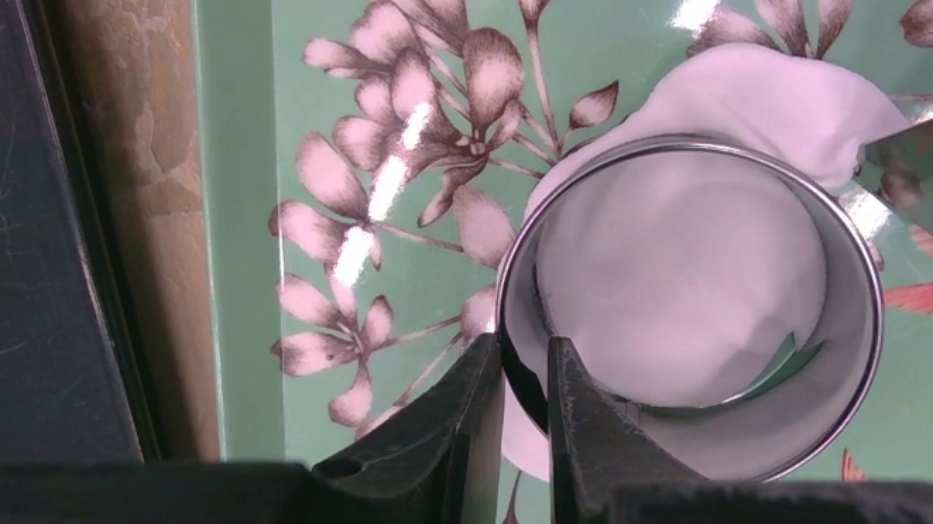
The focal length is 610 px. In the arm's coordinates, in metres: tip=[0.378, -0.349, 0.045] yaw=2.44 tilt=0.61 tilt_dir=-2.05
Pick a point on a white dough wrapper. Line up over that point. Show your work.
White dough wrapper: pixel (777, 96)
Spot straight below the gripper: (536, 325)
Offset right in the image ≈ 0.058 m
Offset up in the image ≈ 0.060 m
Image right, in the arm's axes = (cos(yaw), sin(yaw)) = (cos(2.44), sin(2.44)) = (-0.764, 0.645)
Image up, in the arm's axes = (-sin(yaw), cos(yaw)) = (-0.645, -0.764)
Move = offset right · image right + offset up · image up = 0.058 · (-0.764, 0.645) + 0.060 · (-0.645, -0.764) = (-0.083, -0.008) m
Goal = tip + move = (0.378, -0.349) + (-0.083, -0.008) = (0.295, -0.357) m
Distance to move = √((-0.083)² + (-0.008)²) = 0.083 m
Lined up before the move (within 0.02 m)? 0.083 ≥ 0.02, so no
